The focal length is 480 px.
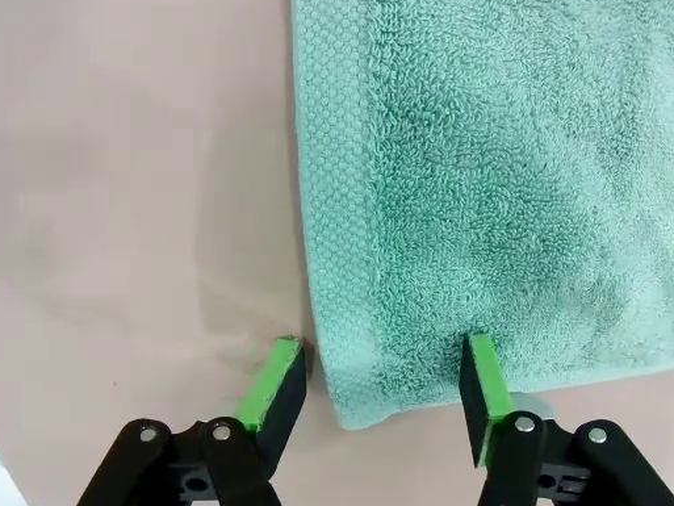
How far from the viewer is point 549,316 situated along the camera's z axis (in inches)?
5.92

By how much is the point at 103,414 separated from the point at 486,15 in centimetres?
18.9

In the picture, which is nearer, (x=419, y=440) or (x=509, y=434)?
(x=509, y=434)

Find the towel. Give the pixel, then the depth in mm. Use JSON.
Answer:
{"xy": [532, 142], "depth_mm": 127}

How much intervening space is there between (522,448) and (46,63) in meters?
0.159

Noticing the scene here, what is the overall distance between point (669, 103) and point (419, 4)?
0.291 feet

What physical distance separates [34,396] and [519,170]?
0.641 ft

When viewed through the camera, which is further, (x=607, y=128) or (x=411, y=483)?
(x=411, y=483)

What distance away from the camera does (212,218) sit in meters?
0.134

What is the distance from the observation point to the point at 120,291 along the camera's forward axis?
0.467ft

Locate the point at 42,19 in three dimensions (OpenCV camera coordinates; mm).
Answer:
(-87, -67, 109)

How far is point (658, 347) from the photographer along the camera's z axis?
0.160 m

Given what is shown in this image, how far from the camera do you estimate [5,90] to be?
116 millimetres

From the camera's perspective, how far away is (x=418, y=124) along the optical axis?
0.124 metres

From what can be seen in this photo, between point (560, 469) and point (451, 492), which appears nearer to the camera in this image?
point (560, 469)

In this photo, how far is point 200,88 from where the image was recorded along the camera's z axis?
12.0cm

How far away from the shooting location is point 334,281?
0.466ft

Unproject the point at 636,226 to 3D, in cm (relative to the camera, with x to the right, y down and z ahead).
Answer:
(10.1, -0.9, 13.9)
